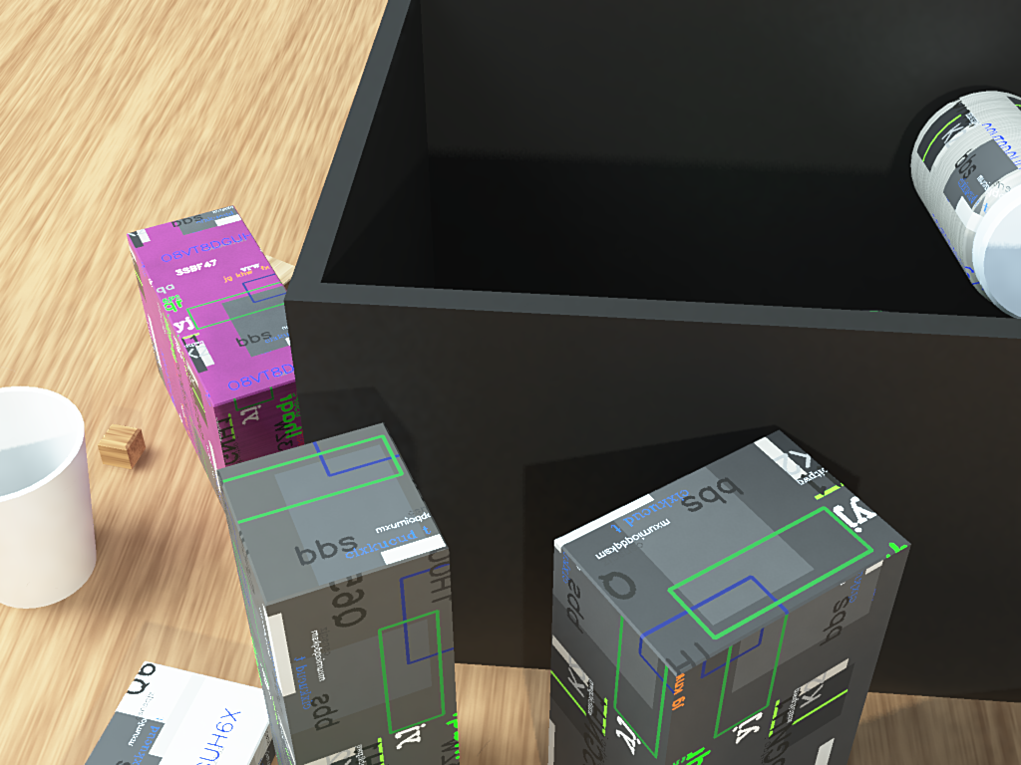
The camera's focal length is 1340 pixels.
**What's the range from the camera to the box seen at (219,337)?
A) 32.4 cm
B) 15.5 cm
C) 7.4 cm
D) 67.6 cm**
D) 67.6 cm

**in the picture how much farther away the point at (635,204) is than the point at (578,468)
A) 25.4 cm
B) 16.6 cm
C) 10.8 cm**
A) 25.4 cm

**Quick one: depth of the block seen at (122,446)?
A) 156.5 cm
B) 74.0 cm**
B) 74.0 cm

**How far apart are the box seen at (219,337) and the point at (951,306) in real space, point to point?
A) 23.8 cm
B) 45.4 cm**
B) 45.4 cm

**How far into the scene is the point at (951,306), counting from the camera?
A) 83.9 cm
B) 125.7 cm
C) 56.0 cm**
A) 83.9 cm

